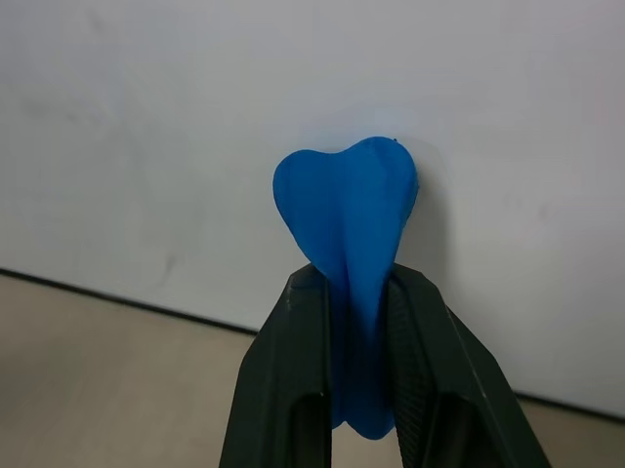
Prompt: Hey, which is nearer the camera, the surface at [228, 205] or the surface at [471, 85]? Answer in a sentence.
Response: Measured from the camera, the closer of the surface at [228, 205] and the surface at [471, 85] is the surface at [471, 85].

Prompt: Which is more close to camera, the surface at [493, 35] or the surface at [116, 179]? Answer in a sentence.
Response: Of the two, the surface at [493, 35] and the surface at [116, 179], the one nearest the camera is the surface at [493, 35].

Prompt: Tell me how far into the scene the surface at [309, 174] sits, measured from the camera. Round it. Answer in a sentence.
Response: The camera's distance to the surface at [309, 174] comes out to 4 inches.

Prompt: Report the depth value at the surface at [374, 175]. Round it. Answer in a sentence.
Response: The distance between the lens and the surface at [374, 175] is 4 inches.

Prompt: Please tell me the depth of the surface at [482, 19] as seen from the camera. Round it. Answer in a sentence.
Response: From where the picture was taken, the surface at [482, 19] is about 3 inches away.

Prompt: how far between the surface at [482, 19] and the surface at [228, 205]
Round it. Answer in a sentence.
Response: The direct distance between the surface at [482, 19] and the surface at [228, 205] works out to 3 inches.

